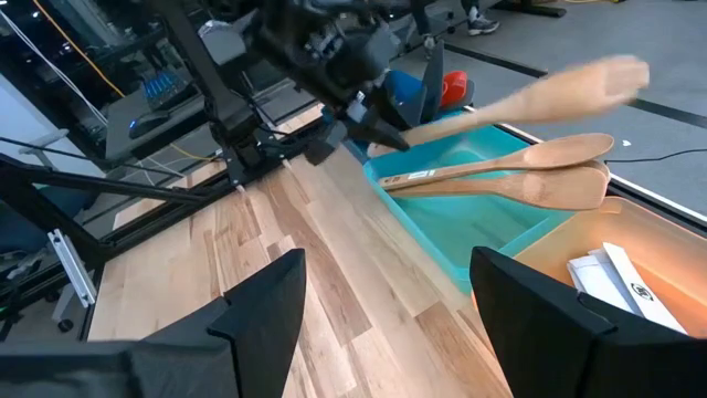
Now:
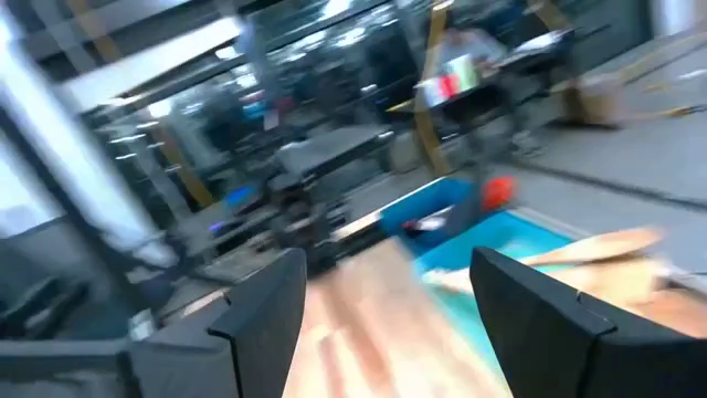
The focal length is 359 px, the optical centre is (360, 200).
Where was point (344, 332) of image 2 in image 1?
[293, 236]
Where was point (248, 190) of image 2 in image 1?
[167, 79]
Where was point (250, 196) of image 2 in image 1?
[170, 86]
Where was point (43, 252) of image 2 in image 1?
out of view
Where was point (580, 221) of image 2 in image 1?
hidden
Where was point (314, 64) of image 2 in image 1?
out of view
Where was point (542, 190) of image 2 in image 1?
[484, 79]
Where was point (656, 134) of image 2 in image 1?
[596, 21]
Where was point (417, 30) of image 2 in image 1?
out of view
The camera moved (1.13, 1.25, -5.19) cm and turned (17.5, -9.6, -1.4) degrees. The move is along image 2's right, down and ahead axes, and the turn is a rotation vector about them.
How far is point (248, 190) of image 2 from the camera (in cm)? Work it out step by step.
Match in image 1: (167, 79)
Lens distortion: small
Corrected for the turn = (167, 79) rotated by (-17.5, 9.6, 1.4) degrees = (248, 194)
Shift in y = 194 − 190 = 4 px, too small to triangulate
Depth by eye ≈ 146.3 cm
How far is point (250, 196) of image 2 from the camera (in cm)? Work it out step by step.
Match in image 1: (170, 86)
Lens distortion: small
Corrected for the turn = (170, 86) rotated by (-17.5, 9.6, 1.4) degrees = (250, 200)
Shift in y = 200 − 196 = 4 px, too small to triangulate
Depth by eye ≈ 137.6 cm
